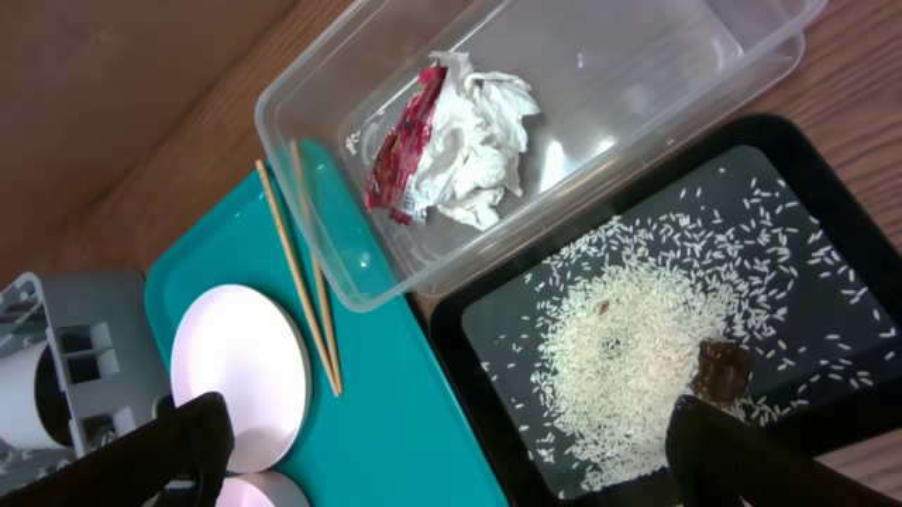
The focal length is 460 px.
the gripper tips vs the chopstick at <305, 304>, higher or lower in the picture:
lower
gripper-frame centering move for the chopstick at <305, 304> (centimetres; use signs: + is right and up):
-13.6, -15.4
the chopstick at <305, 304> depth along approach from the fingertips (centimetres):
29.9
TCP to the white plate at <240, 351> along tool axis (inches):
12.4
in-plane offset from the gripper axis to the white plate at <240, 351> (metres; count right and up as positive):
-0.218, -0.221
